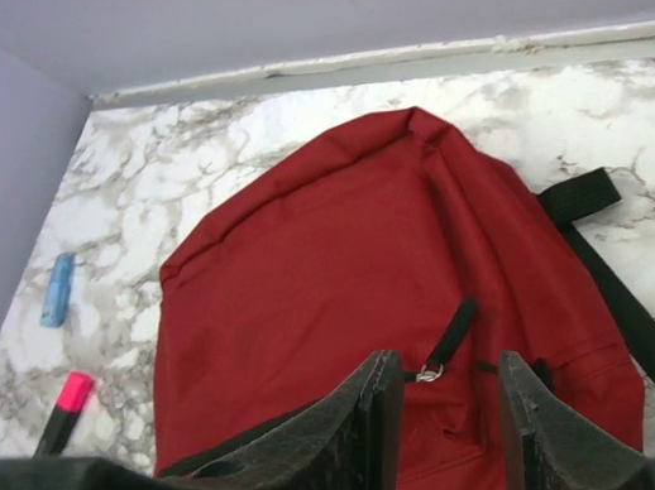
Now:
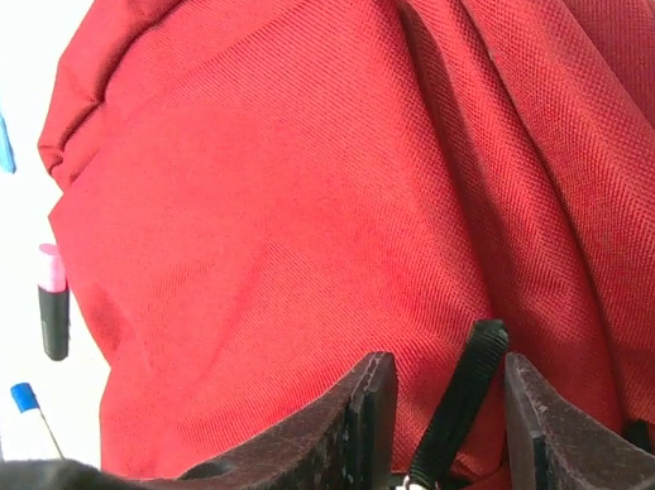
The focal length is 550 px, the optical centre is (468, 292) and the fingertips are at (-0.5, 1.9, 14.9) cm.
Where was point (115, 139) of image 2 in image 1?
[228, 257]
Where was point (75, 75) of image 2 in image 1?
[214, 224]
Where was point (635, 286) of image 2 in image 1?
[533, 290]
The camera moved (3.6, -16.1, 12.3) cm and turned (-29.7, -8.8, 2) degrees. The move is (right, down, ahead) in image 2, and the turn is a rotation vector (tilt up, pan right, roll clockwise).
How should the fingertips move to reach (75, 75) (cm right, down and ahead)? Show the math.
Match in image 1: (214, 224)
Lens distortion: small
With the camera's turn undone = (214, 224) rotated by (29.7, 8.8, -2) degrees = (260, -92)
Parallax in x = 260 - 75 = 185 px
Pixels from centre = 260 - 468 = -208 px
Depth = (focal length × move right - pixels from centre × move ahead) / parallax = (550 × 3.6 - (-208) × 12.3) / 185 = (1980 - (-2558.4)) / 185 = 4538.4 / 185 = 24.5 cm
Right of the camera ≈ -17.8 cm
Down from the camera ≈ -9.8 cm
Offset = (right, down, depth) - fingertips = (-17.8, -9.8, 24.5) - (-0.5, 1.9, 14.9) = (-17.3, -11.7, 9.6) cm
Between the fingers? no
